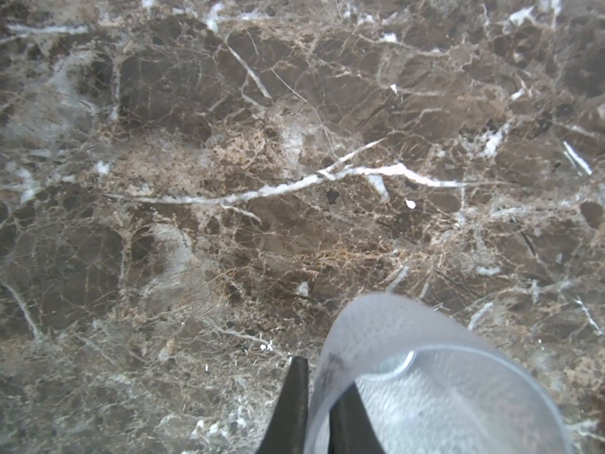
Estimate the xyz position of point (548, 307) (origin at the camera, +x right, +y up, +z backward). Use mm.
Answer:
(154, -47, -149)

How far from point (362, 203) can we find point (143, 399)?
163mm

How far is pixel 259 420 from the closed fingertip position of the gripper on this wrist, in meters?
0.078

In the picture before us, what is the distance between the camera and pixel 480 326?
14.9 cm

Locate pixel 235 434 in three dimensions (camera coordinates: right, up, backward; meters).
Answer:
(-0.037, -0.108, -0.145)

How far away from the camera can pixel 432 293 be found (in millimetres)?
151

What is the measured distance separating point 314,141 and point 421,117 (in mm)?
72

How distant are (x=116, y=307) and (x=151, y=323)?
0.070 feet

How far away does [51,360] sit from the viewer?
0.151 m

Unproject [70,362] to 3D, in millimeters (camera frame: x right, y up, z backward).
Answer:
(-128, -70, -150)

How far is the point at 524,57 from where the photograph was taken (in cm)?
16.5

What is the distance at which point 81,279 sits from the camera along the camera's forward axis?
155 millimetres

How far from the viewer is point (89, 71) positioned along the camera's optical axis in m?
0.167

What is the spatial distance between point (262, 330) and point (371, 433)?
0.322 ft

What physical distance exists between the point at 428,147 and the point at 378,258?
0.075 metres

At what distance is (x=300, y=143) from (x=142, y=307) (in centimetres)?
13.0

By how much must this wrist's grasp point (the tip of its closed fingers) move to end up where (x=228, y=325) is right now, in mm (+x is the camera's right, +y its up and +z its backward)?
(-48, -3, -57)

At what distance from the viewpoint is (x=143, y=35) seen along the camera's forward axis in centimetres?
16.9

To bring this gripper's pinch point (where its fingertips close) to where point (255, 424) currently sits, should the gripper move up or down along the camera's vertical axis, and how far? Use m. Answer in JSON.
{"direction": "down", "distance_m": 0.053}

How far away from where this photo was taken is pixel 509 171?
0.518ft

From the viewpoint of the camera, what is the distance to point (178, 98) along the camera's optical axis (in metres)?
0.165

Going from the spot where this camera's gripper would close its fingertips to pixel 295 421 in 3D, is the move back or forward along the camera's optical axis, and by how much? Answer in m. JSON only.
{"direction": "back", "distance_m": 0.029}
